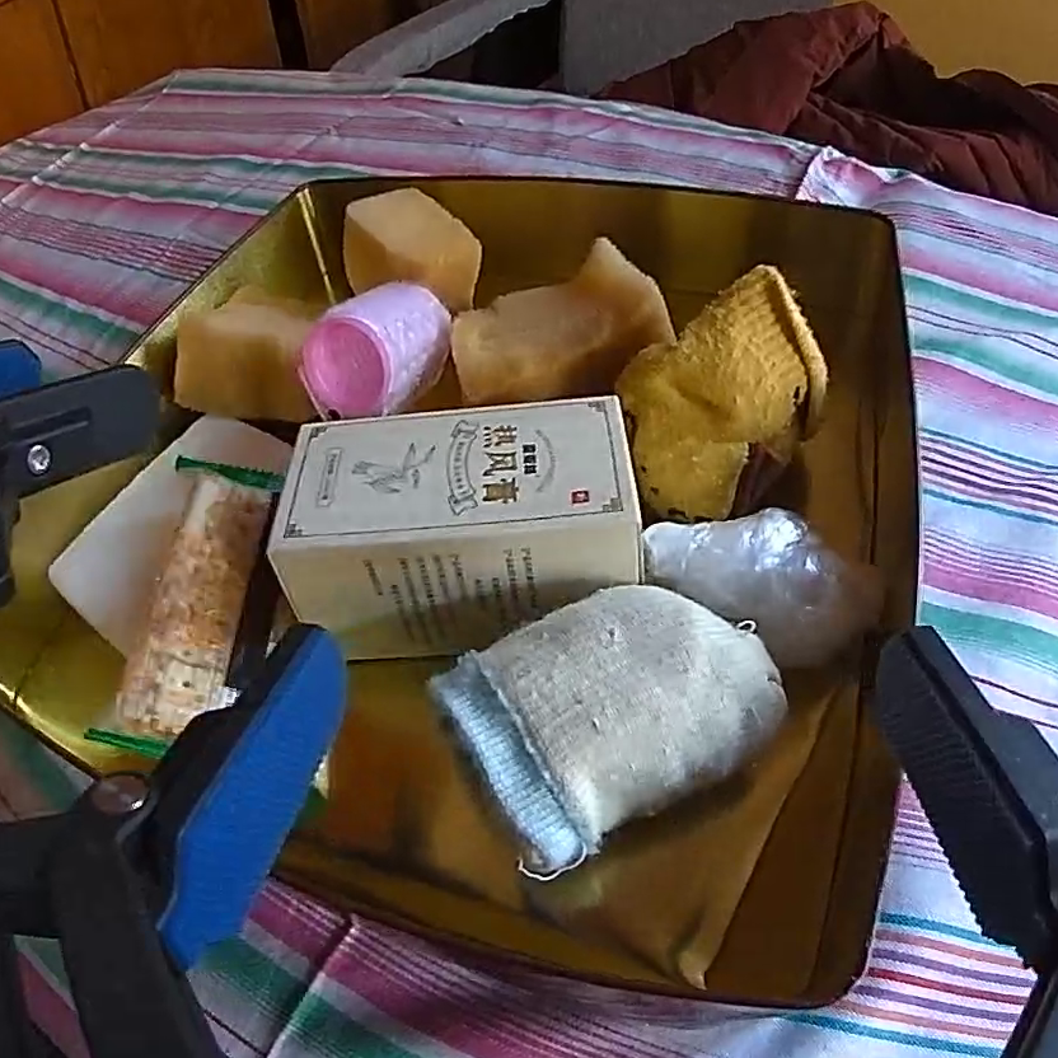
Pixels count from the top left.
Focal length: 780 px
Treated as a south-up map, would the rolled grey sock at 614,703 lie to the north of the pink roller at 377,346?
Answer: yes
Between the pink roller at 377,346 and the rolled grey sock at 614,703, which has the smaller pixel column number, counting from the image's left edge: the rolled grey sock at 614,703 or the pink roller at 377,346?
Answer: the pink roller
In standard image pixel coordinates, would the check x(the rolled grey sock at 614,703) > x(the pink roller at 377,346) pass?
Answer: yes
